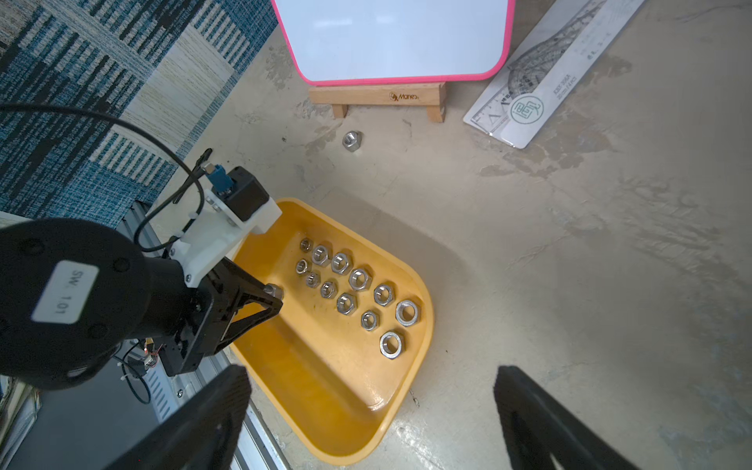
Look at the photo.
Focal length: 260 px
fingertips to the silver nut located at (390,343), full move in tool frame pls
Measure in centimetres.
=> The gripper should go 1.9cm to the right, 13.7cm down and 14.2cm forward.
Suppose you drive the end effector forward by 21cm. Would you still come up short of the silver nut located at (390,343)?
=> nope
